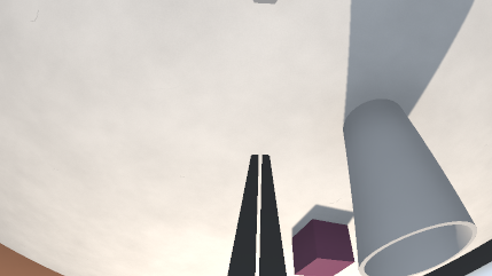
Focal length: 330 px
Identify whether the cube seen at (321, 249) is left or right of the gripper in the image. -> Right
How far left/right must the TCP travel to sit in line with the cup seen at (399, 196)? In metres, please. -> Right 0.072 meters
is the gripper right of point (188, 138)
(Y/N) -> Y
